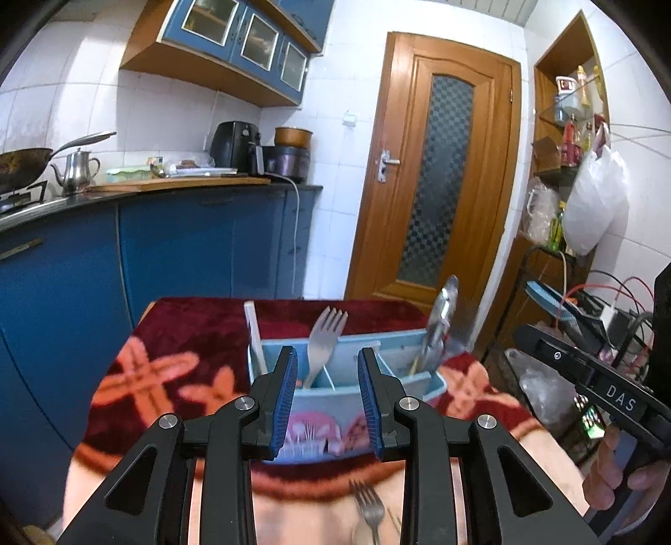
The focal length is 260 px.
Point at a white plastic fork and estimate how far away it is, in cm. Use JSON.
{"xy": [325, 336], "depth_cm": 22.2}
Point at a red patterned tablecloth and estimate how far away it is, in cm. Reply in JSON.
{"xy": [188, 331], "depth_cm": 35.6}
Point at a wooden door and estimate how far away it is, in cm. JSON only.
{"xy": [440, 180], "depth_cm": 125.7}
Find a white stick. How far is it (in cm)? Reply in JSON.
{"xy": [253, 331], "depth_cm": 20.2}
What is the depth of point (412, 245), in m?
1.43
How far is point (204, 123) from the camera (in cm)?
106.3
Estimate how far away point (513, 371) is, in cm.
45.9
